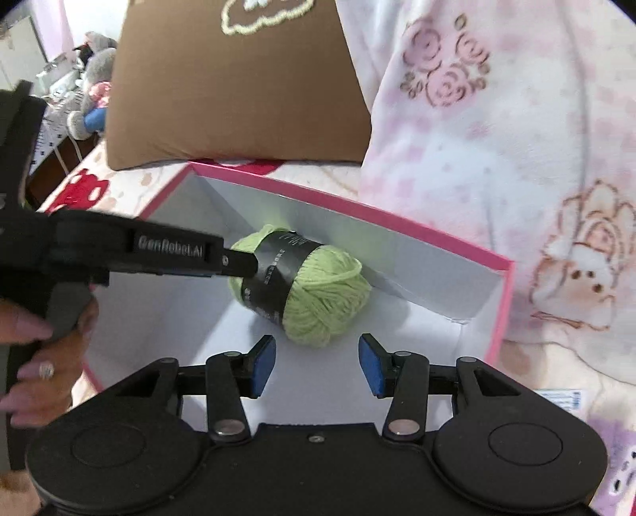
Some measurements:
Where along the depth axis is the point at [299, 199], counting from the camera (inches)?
8.7
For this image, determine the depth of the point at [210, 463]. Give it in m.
0.046
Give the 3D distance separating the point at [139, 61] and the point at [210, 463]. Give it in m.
0.600
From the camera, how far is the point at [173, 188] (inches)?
10.2
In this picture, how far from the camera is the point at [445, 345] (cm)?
23.9
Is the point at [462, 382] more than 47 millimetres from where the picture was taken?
yes
